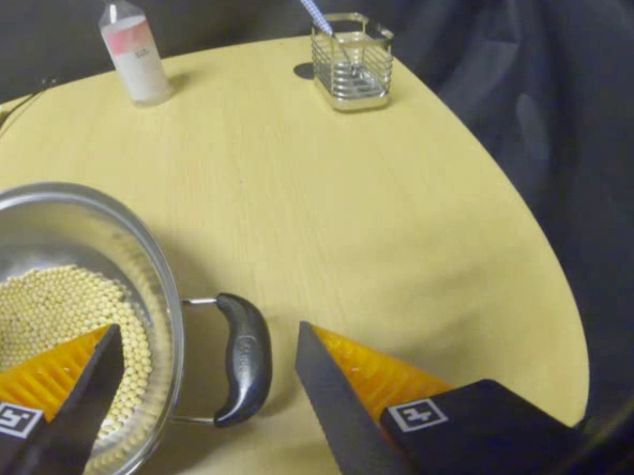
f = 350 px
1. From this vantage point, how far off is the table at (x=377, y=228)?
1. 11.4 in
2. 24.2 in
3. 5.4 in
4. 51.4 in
1. 11.4 in
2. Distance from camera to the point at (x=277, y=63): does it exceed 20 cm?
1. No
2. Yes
2. Yes
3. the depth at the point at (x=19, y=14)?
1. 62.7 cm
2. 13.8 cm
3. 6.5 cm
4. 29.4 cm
4. 29.4 cm
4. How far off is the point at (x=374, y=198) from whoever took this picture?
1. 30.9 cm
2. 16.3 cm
1. 30.9 cm
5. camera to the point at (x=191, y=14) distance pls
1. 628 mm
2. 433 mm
2. 433 mm
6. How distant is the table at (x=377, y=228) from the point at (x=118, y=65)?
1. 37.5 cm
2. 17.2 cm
1. 37.5 cm
